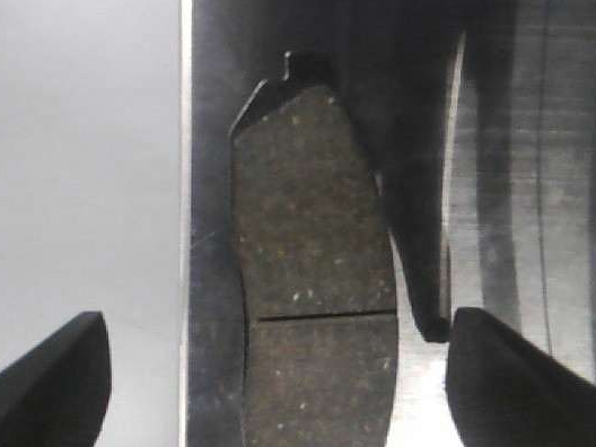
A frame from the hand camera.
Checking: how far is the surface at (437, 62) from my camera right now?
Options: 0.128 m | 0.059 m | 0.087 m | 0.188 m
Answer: 0.128 m
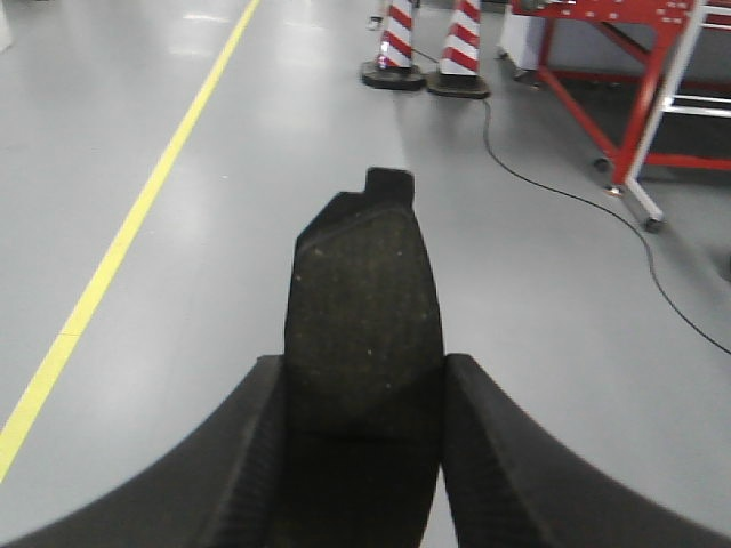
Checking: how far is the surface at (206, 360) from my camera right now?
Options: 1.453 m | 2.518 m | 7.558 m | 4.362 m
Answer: 1.453 m
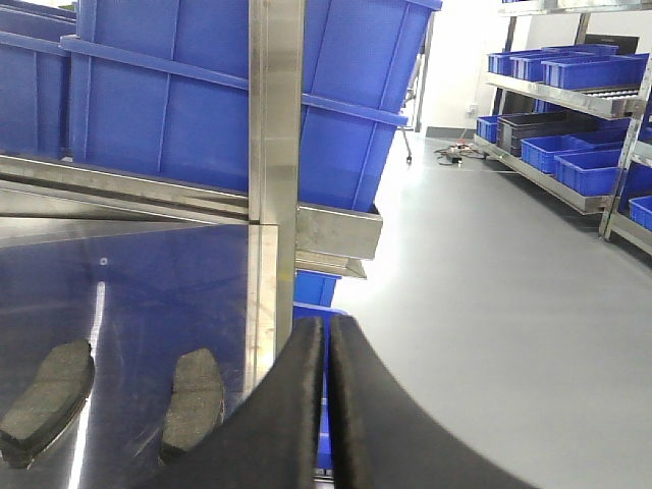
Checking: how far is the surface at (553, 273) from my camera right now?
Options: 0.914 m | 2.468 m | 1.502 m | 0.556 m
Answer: 2.468 m
